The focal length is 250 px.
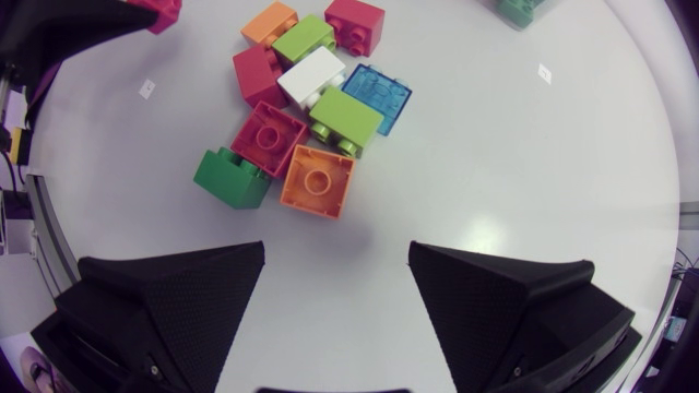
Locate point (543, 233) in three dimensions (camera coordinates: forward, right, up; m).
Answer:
(0.136, 0.151, -0.037)

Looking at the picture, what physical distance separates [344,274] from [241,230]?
0.224 feet

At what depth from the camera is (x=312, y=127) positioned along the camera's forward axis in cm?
11.8

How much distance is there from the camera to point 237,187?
115mm

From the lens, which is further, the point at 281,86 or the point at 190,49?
the point at 190,49

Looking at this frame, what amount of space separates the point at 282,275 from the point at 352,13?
0.16 m

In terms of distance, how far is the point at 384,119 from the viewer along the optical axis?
0.12m

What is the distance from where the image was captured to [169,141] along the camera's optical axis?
0.15 m

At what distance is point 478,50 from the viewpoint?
14.8 cm

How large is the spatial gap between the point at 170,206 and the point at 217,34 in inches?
5.49

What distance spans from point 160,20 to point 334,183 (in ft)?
0.44

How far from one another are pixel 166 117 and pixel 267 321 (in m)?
0.17

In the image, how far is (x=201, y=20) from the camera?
0.523 ft

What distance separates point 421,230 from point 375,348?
8.4 cm

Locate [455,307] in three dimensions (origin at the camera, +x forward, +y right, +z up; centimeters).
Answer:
(6.5, 3.6, -3.9)

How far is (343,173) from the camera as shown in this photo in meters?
0.13

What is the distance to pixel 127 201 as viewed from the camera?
0.491 feet

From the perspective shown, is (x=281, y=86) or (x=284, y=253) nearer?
(x=281, y=86)

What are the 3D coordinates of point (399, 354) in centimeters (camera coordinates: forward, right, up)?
(13.4, 4.0, -11.4)

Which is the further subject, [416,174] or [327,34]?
[416,174]

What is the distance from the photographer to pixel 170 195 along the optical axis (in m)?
0.15
